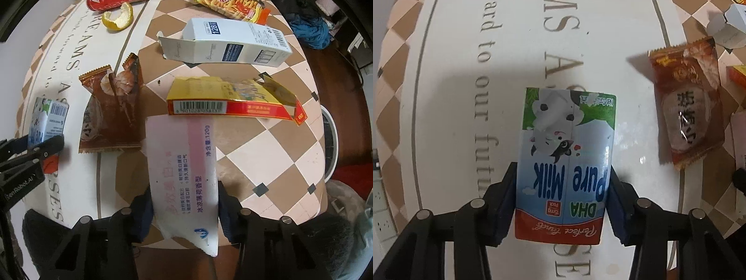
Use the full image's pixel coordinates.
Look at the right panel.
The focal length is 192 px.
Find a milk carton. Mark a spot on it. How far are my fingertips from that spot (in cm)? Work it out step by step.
Where the fingertips would meet: at (559, 166), depth ≈ 13.1 cm
Milk carton: at (566, 164), depth ≈ 8.9 cm
Ahead = object depth − fingertip depth = 8.9 − 13.1 = -4.2 cm
Right of the fingertips ≈ 0.4 cm
Down from the fingertips ≈ -1.2 cm
Distance = √(ahead² + right² + down²) = √((-4.2)² + 0.4² + (-1.2)²) = 4.4 cm
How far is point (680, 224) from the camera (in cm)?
6.0
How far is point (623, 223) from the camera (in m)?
0.068
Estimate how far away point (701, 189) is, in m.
0.113
